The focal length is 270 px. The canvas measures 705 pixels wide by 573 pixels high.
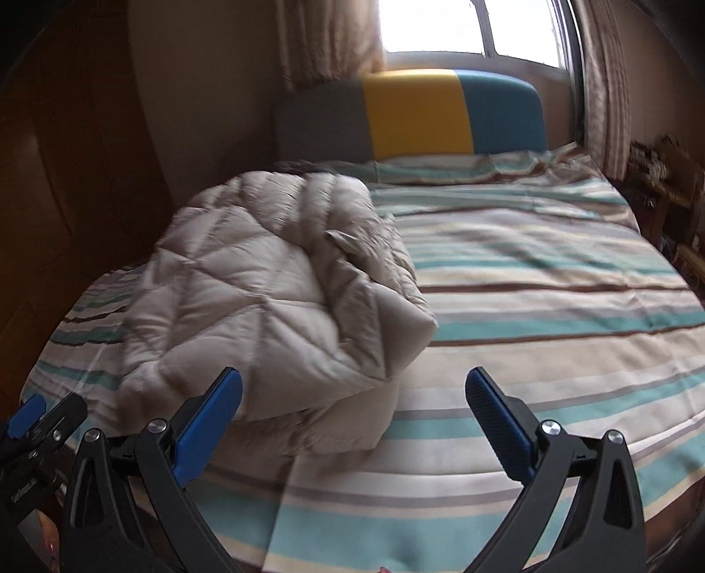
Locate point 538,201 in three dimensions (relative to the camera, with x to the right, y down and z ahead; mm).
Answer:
(386, -195, 442)

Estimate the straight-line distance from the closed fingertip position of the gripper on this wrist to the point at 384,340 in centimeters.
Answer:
3.0

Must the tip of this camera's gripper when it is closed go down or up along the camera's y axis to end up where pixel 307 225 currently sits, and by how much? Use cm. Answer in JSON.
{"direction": "up", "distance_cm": 9.5}

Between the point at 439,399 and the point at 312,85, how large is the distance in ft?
4.133

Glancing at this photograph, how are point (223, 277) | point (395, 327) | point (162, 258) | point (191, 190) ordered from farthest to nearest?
point (191, 190)
point (162, 258)
point (223, 277)
point (395, 327)

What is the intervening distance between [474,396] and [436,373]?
87mm

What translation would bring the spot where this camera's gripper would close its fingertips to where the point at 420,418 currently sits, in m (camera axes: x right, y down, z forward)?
(0.042, 0.041, 0.026)

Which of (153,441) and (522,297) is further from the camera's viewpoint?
(522,297)

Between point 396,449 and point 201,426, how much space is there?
0.114 meters

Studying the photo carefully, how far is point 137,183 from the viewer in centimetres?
110.8

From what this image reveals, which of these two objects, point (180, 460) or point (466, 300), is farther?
point (466, 300)

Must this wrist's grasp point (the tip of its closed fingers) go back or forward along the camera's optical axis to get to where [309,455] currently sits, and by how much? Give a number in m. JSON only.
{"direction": "forward", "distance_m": 0.022}

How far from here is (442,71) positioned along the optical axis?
2.561 ft

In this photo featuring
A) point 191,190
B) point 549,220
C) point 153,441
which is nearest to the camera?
point 153,441

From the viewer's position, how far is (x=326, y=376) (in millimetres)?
136

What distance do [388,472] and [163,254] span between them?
27.0 centimetres

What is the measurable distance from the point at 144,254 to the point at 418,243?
1.568 m

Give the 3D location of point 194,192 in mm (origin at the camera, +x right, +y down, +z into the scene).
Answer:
(-1019, -659, 1449)

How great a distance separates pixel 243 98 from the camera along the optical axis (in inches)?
41.75

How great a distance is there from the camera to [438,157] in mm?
890

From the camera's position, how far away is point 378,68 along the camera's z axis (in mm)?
884

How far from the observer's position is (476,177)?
81.6cm

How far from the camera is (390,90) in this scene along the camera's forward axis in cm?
81.9

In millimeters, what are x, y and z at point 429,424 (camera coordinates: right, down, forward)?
(48, 80, 149)

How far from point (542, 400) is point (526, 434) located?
0.122 metres

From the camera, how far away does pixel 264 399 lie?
0.134 m

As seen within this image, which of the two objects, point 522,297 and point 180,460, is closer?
point 180,460
